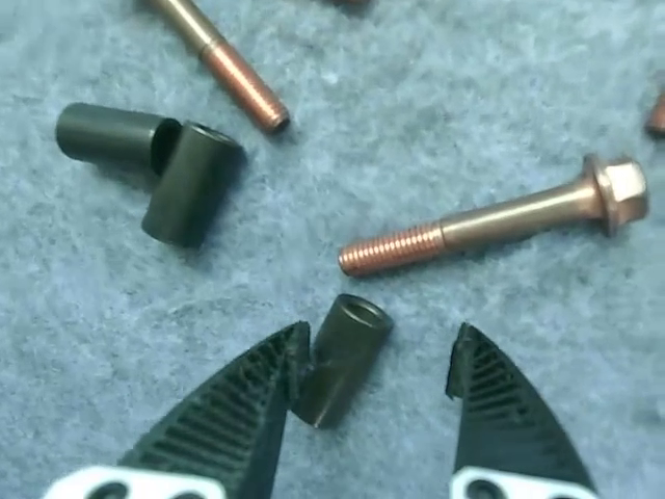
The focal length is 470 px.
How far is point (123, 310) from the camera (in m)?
0.157
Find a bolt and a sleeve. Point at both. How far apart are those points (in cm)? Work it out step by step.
Bolt: pixel (487, 220), depth ≈ 11.6 cm
Sleeve: pixel (339, 359), depth ≈ 12.3 cm
Gap in the image plane ≈ 5.2 cm
Depth gap = 12.3 − 11.6 = 0.7 cm
Total distance = √(gap in the image plane² + depth gap²) = √(5.2² + 0.7²) = 5.2 cm
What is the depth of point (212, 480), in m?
0.076
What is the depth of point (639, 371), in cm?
11.8
